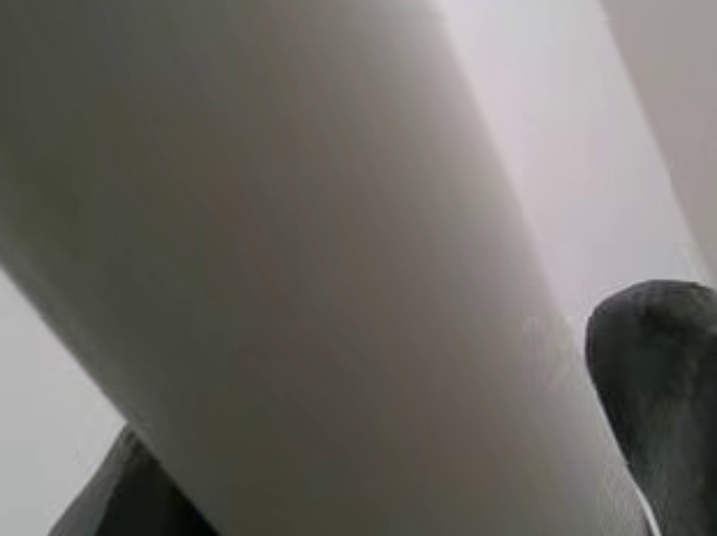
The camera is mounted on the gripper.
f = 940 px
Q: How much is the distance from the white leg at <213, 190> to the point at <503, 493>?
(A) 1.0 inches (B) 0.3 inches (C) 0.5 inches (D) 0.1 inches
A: A
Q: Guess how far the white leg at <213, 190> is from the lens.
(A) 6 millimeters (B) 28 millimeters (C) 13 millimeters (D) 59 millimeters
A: D
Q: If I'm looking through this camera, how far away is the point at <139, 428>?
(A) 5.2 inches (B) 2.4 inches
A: B
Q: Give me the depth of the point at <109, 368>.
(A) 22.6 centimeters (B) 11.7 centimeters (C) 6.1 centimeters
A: C
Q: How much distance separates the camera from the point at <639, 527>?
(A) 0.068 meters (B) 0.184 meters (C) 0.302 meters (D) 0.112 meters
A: A
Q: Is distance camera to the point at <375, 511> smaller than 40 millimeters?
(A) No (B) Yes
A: A
